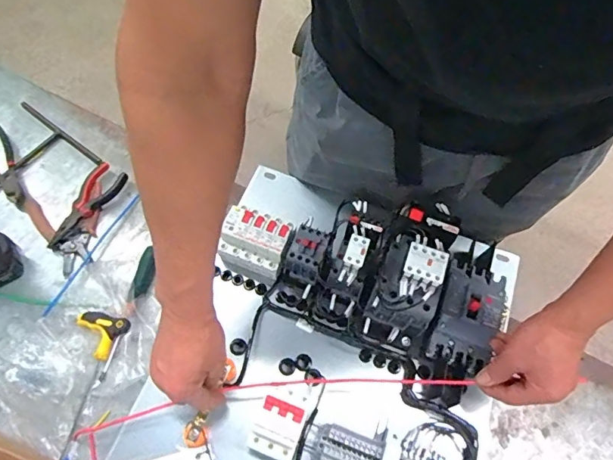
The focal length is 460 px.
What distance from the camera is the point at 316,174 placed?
0.686 metres

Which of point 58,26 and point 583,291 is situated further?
point 58,26

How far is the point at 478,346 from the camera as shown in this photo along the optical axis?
57.3cm

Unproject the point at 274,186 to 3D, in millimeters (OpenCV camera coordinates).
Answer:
(-50, -68, 720)

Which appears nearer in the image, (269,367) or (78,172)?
(269,367)

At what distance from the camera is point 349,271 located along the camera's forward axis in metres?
0.561

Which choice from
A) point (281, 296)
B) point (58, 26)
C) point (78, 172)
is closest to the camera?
point (281, 296)

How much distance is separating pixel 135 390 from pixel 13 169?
15.99 inches

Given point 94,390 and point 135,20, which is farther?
point 94,390

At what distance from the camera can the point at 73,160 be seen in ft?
2.448

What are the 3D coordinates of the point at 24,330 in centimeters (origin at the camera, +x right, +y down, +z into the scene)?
(-36.0, 12.8, 58.7)

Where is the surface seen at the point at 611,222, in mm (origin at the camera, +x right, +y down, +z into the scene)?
(876, -23, 1331)

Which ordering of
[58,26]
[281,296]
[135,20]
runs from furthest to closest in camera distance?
[58,26], [281,296], [135,20]

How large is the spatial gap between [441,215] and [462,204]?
0.231 ft

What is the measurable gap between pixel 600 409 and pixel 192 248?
56.7 centimetres

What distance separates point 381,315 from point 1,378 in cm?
49.0

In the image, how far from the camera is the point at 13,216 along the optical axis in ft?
2.298

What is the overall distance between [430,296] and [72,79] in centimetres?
153.9

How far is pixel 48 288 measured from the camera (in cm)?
65.1

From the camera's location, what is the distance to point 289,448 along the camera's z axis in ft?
1.693

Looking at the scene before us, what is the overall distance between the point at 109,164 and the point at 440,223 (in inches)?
20.11

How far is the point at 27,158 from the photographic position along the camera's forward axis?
2.401ft

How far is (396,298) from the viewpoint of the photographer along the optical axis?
529 mm
